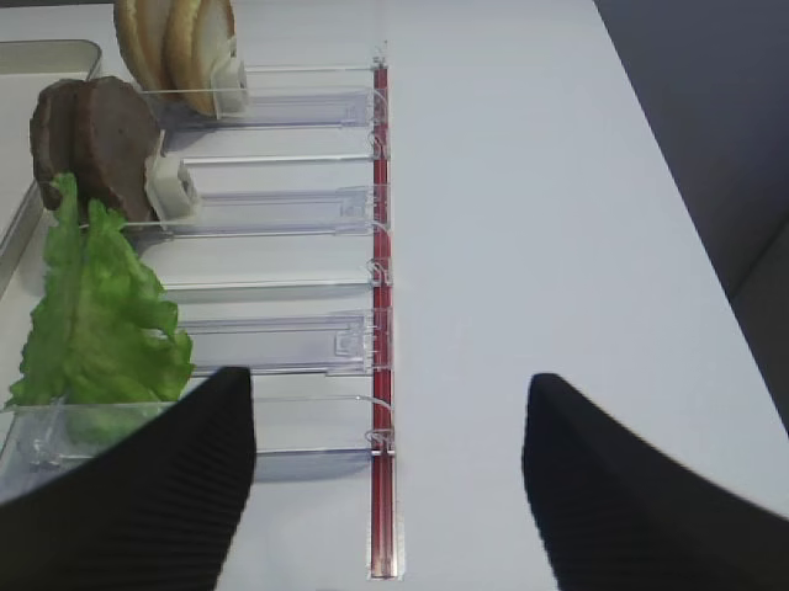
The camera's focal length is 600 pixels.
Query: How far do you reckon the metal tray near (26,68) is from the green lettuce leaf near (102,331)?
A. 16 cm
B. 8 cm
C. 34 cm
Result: C.
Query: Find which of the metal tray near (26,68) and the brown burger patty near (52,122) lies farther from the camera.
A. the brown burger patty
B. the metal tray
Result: B.
